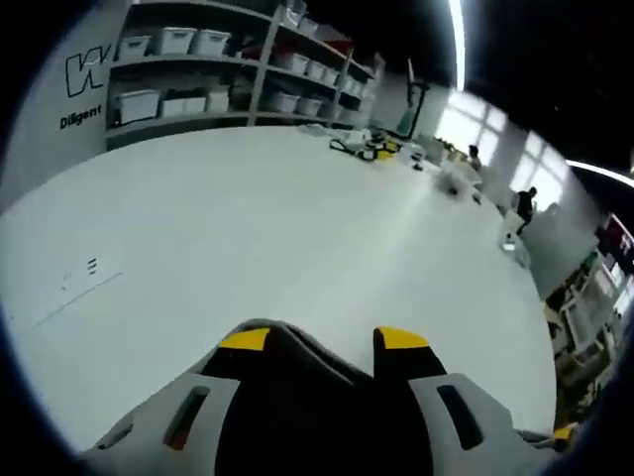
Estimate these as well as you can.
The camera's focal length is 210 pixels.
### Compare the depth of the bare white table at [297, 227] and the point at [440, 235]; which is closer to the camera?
bare white table at [297, 227]

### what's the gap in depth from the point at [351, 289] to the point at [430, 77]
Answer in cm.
326.2

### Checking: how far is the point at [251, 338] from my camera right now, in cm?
8.9

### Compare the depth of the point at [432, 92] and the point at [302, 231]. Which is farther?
point at [432, 92]

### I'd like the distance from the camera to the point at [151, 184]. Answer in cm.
26.9

